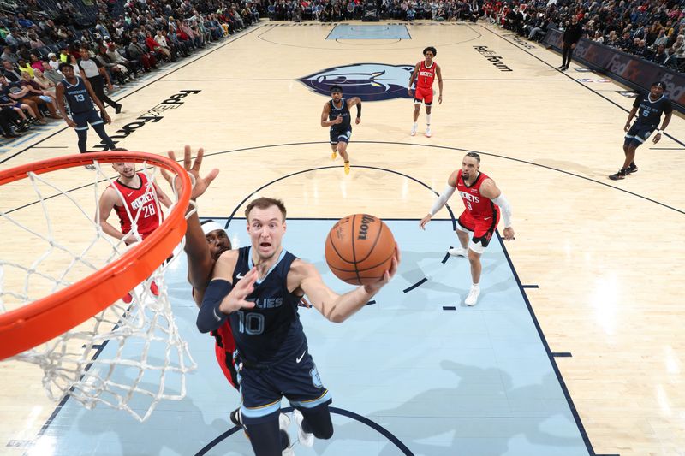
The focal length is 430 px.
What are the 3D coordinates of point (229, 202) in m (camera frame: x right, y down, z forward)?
(-1.75, -0.40, 6.70)

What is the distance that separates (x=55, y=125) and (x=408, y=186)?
348 inches

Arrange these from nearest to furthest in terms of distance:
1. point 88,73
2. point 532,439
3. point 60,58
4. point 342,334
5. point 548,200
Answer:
1. point 532,439
2. point 342,334
3. point 548,200
4. point 88,73
5. point 60,58

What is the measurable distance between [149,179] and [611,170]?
7490 mm

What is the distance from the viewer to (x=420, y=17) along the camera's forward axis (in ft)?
88.4

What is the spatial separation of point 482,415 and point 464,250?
2.24m

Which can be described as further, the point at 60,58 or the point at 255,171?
the point at 60,58

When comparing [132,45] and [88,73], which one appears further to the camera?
[132,45]

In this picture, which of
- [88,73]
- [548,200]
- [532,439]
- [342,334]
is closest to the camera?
[532,439]

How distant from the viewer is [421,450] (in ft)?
10.7

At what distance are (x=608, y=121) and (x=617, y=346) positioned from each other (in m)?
7.64

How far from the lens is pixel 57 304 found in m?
1.68

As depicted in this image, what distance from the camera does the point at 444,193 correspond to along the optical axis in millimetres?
4656

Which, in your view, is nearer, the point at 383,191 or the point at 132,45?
the point at 383,191

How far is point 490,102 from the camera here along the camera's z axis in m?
11.3

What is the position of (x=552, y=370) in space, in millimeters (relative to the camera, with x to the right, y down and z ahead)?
(1875, 1268, 3848)

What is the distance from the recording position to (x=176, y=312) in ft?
14.9

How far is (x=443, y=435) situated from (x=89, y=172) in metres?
7.31

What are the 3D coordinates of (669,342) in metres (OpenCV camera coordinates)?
(3.13, 1.10, 4.13)

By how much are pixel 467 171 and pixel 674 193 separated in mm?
4733

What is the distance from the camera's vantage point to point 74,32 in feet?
57.4

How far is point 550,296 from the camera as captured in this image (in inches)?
186

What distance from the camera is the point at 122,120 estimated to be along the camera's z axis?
10.4 meters
